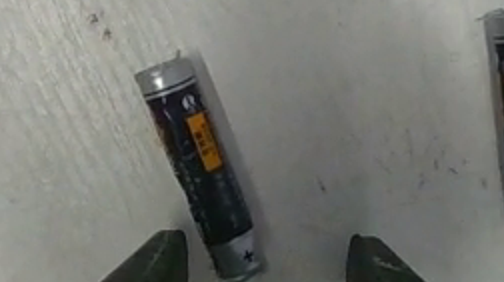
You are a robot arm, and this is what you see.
Query: Okay, and how long is the dark battery at (169, 87) in inches?
Result: 1.6
